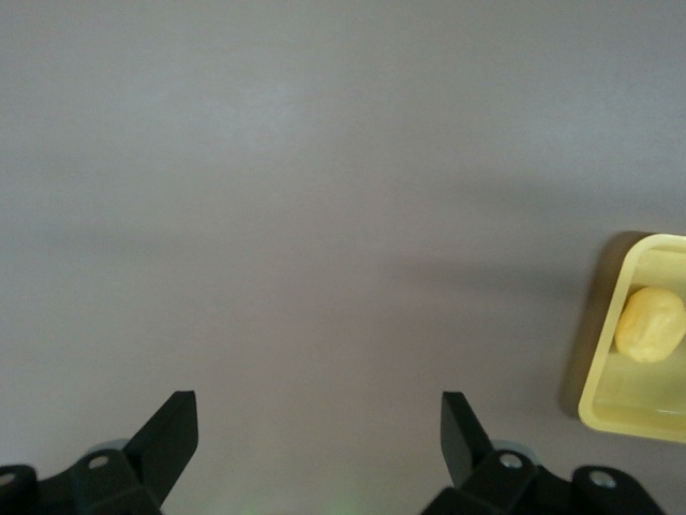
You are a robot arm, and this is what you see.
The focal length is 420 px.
Input: Which of the tray located at column 632, row 413 or the potato located at column 651, row 322 is the shorter distance from the camera?
Output: The potato.
Input: What's the range from the camera to the spot at column 161, row 148? (Unit: millimeters) A rough figure will do.
Output: Roughly 514 mm.
Input: Please identify which of the spot at column 193, row 387 and the spot at column 338, row 156 is nearest the camera.
Output: The spot at column 338, row 156.
Input: How far from the camera would you say the spot at column 327, row 179 is? (Unit: millimeters) A rough figure will do.
Output: Roughly 504 mm.
Input: How far does the camera sit from the spot at column 562, row 452? (Unit: millimeters) A rough figure will do.
Output: Roughly 567 mm.
Input: From the camera, how far is the spot at column 547, row 364? (Unit: millimeters) A rough figure will do.
Output: Roughly 537 mm.
Input: Between the tray located at column 632, row 413 and the potato located at column 651, row 322, how far is it? (Unit: millimeters) A rough figure will do.
Output: Roughly 151 mm.
Input: how far away is the spot at column 609, row 411 from the camera in this shot
(Unit: millimeters) A rough figure will do.
Output: Roughly 540 mm.
